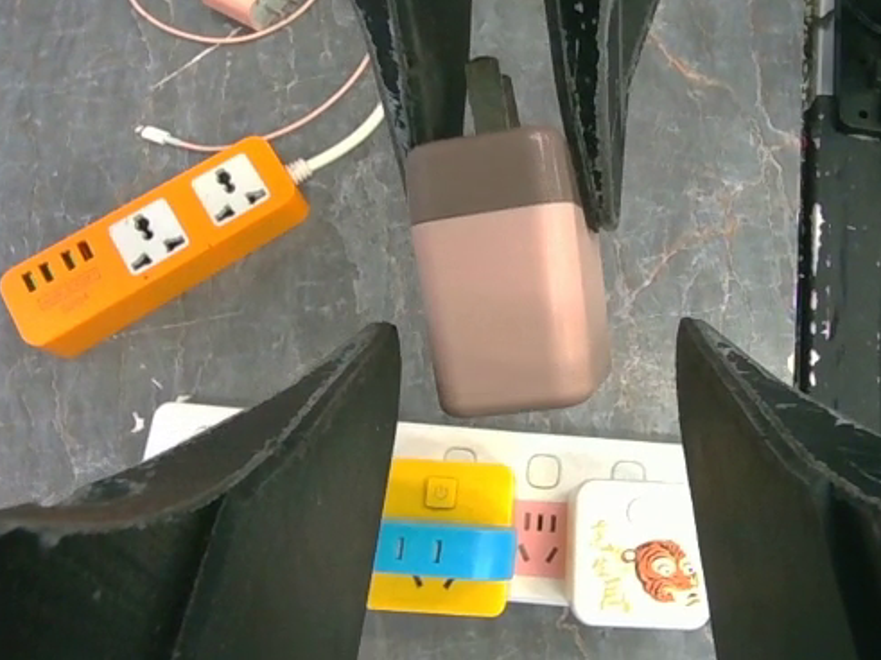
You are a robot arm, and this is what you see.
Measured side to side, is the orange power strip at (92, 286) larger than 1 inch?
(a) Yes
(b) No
(a) Yes

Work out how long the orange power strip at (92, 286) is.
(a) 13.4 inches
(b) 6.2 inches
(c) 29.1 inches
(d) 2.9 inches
(b) 6.2 inches

